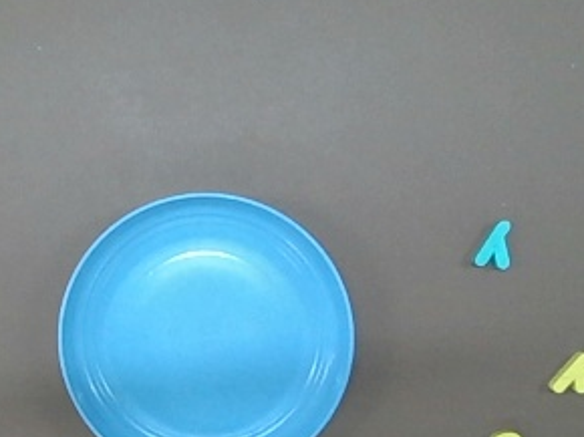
Find the depth of the spot at (570, 383). I need it in cm. Answer: About 56.6 cm
Find the depth of the spot at (3, 198). I need it in cm. Answer: About 52.2 cm
Find the depth of the spot at (307, 409). I need it in cm. Answer: About 53.1 cm
Find the depth of the spot at (411, 77). I need it in cm. Answer: About 55.5 cm
Find the depth of the spot at (403, 260). I need it in cm. Answer: About 55.5 cm
Find the depth of the spot at (121, 111). I need it in cm. Answer: About 53.2 cm
Let me know the depth of the spot at (75, 405). I need it in cm. Answer: About 52.8 cm
How far off is the spot at (121, 111) from the spot at (3, 198) in cm? Answer: About 10.1 cm
